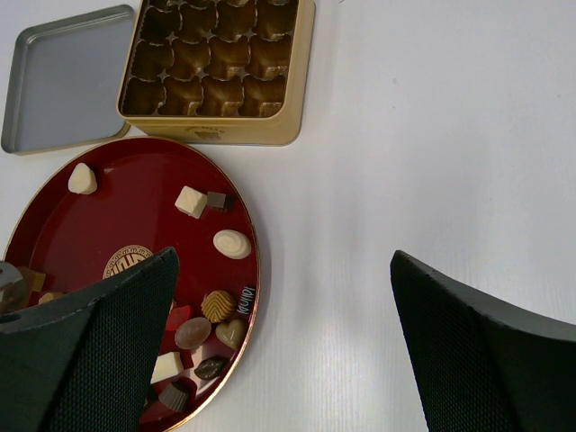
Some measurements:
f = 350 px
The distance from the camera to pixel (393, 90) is 35 cm.
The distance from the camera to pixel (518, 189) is 30 cm.
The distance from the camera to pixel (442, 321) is 10 cm.
